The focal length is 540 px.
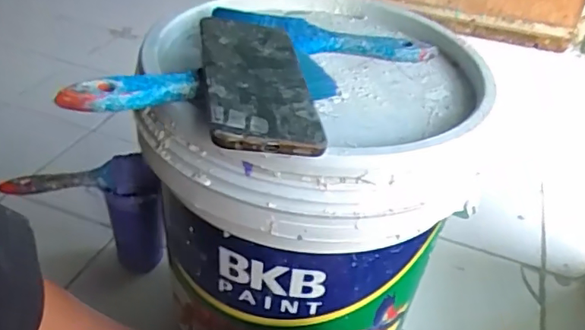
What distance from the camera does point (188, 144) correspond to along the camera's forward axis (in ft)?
1.246

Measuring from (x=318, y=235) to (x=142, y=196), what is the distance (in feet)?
1.051

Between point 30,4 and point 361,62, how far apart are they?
127.3 cm

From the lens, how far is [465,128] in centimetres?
38.9

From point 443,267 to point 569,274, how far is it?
0.639 feet

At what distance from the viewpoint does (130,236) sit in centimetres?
67.6

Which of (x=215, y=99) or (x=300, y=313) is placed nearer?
(x=215, y=99)

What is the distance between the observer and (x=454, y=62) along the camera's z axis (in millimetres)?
493

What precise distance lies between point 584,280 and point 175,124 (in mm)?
677

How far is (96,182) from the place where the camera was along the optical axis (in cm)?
63.5

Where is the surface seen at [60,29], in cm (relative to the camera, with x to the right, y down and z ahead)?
(-60.7, -35.5, 141.6)

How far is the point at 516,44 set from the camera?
147.2 cm

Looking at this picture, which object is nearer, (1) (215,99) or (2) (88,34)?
(1) (215,99)

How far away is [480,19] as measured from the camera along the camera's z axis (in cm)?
144.4

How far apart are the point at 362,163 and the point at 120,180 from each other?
1.212ft

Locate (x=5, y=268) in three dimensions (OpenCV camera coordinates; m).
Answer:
(-0.166, 0.060, 0.314)

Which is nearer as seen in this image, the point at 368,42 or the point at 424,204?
the point at 424,204

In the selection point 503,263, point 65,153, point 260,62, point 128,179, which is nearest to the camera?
point 260,62

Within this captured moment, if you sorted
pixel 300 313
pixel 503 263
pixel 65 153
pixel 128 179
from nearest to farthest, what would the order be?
pixel 300 313, pixel 128 179, pixel 503 263, pixel 65 153

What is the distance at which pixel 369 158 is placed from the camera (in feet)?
1.161

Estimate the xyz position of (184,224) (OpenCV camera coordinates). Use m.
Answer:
(-0.091, 0.050, 0.458)

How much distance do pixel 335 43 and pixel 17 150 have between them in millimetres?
812

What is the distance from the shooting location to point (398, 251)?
43.3 centimetres
